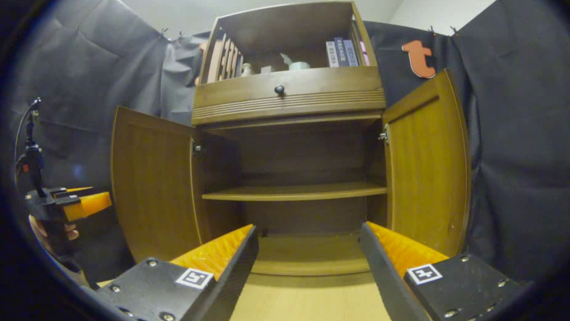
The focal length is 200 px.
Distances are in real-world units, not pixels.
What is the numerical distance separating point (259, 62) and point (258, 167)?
690 mm

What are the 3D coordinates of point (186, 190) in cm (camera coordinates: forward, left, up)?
(56.2, 31.1, -10.9)

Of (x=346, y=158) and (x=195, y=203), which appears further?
(x=346, y=158)

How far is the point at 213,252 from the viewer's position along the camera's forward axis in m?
0.108

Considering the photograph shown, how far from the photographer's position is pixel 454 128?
22.1 cm

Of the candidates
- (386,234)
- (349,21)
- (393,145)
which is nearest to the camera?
(386,234)

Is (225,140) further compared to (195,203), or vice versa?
(225,140)

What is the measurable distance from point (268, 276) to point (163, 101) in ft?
4.094

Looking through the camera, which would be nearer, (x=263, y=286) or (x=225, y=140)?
(x=263, y=286)

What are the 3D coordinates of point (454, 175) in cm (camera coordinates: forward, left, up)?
(23.2, -26.9, -3.6)

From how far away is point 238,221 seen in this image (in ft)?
2.968

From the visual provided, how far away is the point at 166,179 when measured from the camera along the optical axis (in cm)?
48.3

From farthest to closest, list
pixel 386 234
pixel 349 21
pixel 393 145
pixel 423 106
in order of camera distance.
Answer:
pixel 349 21
pixel 393 145
pixel 423 106
pixel 386 234

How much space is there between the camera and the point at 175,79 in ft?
3.468

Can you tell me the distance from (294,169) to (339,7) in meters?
0.930

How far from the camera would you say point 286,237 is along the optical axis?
97.1 centimetres

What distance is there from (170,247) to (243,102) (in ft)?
1.791

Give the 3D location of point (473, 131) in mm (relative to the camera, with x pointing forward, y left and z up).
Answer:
(754, -1093, 165)

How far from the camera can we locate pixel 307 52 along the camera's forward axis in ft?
3.272

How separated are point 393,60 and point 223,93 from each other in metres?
1.103

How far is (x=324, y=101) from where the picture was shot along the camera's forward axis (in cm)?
56.2

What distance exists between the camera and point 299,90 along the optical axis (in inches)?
22.70

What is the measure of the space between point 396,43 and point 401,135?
112.6 cm
